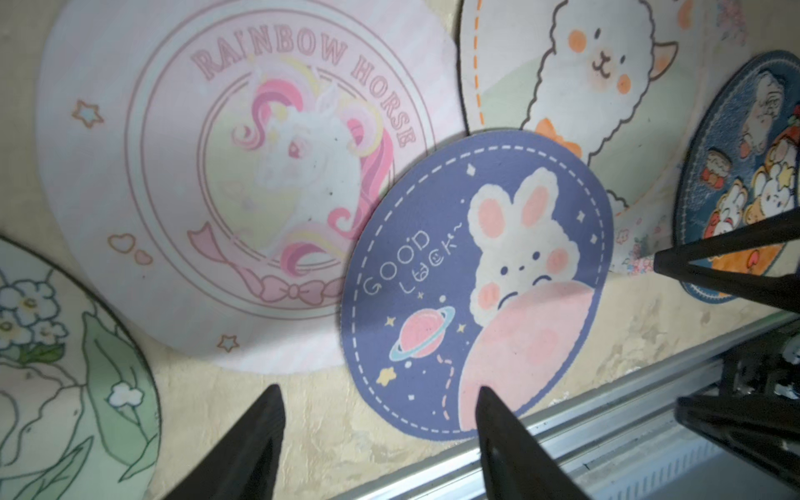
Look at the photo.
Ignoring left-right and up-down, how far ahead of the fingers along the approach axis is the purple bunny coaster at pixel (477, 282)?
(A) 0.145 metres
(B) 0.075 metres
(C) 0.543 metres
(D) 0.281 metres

B

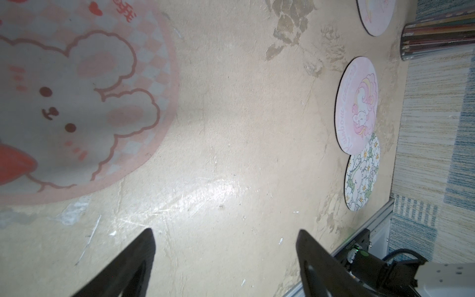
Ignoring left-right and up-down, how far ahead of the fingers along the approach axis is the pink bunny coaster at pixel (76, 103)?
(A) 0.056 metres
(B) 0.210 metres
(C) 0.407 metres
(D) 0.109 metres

A

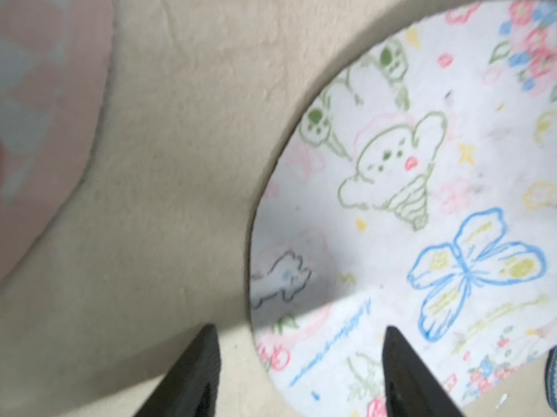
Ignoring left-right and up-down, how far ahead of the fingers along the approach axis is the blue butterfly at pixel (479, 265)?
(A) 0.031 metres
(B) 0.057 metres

A

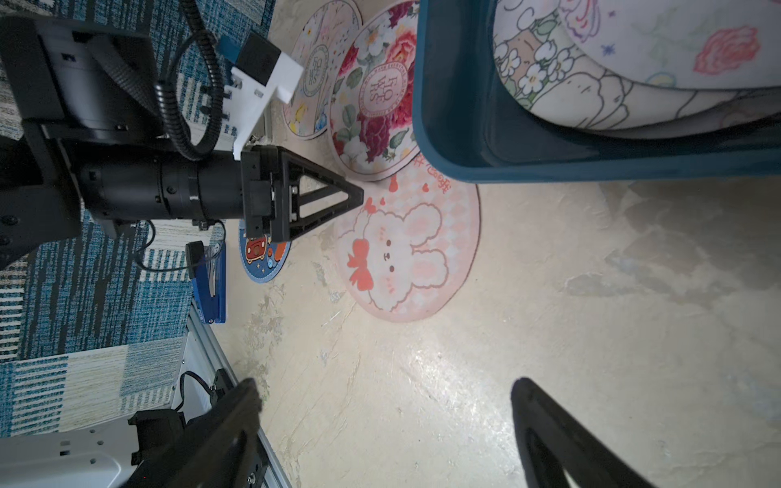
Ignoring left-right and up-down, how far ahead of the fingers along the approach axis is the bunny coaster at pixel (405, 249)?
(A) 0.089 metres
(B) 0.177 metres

B

